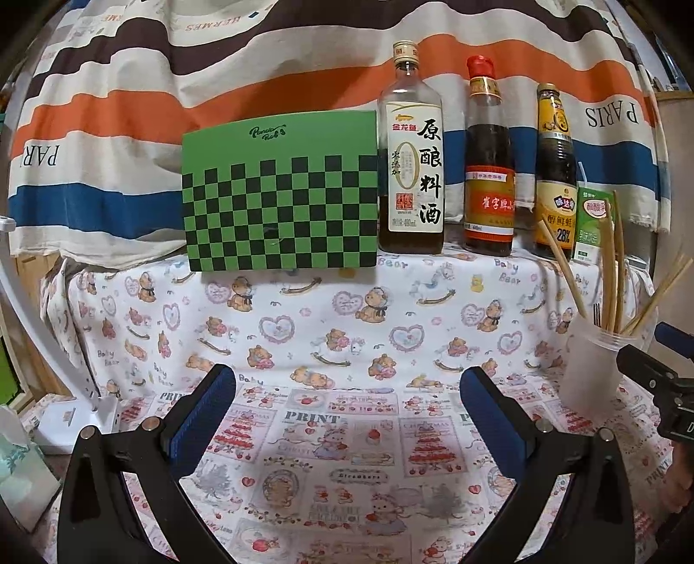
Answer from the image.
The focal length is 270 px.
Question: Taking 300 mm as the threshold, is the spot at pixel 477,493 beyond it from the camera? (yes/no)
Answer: no

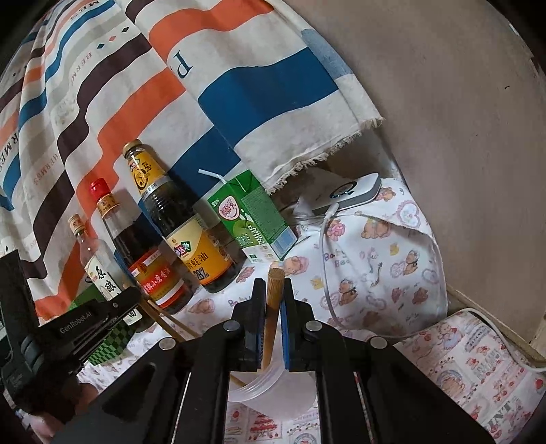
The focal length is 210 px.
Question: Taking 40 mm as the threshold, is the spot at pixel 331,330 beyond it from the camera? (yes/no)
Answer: yes

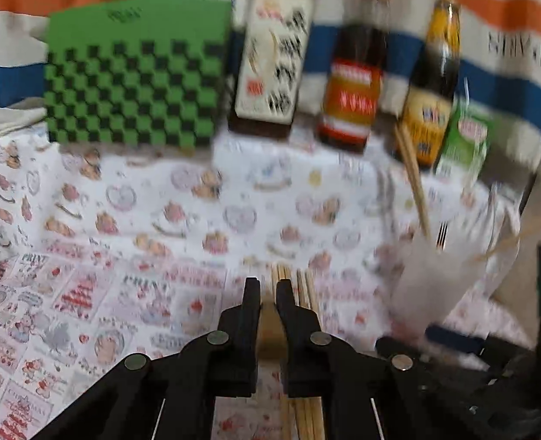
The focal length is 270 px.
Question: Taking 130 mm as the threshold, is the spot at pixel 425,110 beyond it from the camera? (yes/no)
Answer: yes

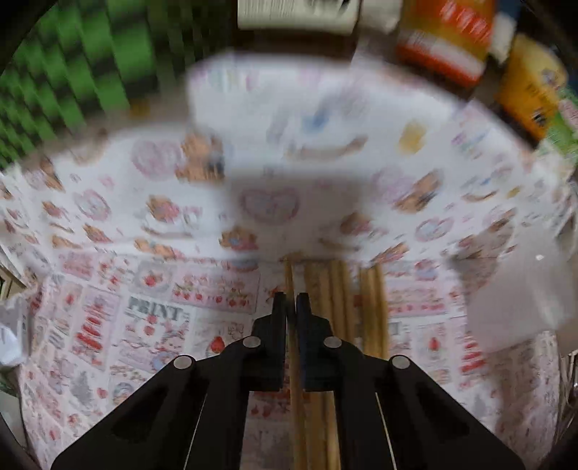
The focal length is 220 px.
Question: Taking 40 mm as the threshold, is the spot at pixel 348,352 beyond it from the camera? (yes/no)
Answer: yes

